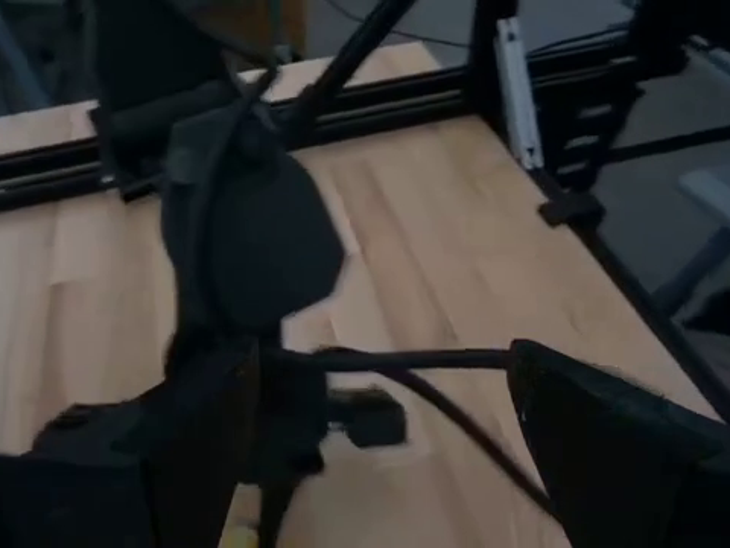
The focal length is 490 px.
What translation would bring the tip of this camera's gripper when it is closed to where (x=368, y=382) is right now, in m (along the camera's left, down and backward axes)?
(0.003, 0.061, -0.255)

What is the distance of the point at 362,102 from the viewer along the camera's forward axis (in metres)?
0.583

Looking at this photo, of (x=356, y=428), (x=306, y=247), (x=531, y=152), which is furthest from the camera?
(x=531, y=152)

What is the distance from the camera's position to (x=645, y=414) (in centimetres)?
7.2

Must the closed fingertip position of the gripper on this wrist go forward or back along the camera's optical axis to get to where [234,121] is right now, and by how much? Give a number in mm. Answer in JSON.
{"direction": "forward", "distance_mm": 58}

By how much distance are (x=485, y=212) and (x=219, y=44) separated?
1.064 ft

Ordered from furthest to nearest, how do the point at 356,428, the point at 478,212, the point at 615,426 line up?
the point at 478,212 → the point at 356,428 → the point at 615,426

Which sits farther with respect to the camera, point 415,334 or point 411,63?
point 411,63

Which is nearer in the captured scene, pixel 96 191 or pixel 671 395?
pixel 671 395

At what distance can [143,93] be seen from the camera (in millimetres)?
217

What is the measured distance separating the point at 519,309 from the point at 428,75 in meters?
0.337

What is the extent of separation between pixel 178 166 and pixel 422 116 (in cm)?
45.6

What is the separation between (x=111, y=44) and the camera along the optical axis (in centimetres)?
20.8

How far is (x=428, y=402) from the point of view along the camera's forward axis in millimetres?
362

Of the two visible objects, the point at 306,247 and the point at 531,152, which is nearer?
the point at 306,247

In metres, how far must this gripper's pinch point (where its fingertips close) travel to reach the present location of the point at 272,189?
0.089

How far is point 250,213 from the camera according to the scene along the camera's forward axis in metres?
0.170

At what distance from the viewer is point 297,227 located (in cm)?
17.6

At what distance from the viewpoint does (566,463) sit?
0.086m

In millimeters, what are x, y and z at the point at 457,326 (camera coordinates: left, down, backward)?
(-74, 43, -404)

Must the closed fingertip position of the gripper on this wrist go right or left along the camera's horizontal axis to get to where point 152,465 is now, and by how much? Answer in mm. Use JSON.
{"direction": "left", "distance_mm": 31}

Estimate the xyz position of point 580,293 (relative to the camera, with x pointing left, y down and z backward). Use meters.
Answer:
(-0.183, 0.016, -0.425)

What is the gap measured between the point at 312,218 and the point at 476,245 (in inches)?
12.12

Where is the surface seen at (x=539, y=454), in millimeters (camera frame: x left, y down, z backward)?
(-33, 35, -95)

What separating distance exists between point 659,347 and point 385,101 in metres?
0.389

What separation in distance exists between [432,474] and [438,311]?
0.134 meters

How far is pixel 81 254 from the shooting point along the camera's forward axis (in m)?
0.452
